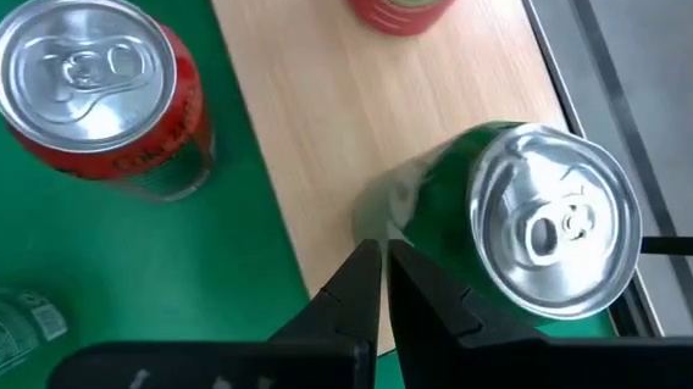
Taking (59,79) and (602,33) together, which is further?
(602,33)

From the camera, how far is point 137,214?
0.24 metres

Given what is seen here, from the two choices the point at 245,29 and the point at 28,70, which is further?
the point at 245,29

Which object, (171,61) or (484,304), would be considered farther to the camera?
(171,61)

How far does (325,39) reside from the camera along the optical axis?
22.6cm

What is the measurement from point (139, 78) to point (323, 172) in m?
0.11

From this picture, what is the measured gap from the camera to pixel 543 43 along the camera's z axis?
29.4 cm

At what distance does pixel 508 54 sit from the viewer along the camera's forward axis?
0.25 metres

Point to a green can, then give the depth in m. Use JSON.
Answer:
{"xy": [538, 232], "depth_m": 0.107}

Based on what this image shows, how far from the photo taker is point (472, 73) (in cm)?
24.5

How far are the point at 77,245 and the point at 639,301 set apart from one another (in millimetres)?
384

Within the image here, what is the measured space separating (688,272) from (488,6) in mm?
1596

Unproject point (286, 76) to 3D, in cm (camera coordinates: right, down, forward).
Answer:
(-3.3, -6.5, 21.9)

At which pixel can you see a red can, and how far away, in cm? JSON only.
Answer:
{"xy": [404, 1], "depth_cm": 19.5}

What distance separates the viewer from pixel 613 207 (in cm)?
11.3

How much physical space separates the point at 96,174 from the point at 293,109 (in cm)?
10.7

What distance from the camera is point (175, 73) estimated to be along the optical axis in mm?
134

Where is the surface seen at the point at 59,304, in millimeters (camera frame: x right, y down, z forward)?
(-160, 61, 222)

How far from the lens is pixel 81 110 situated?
12.5 cm
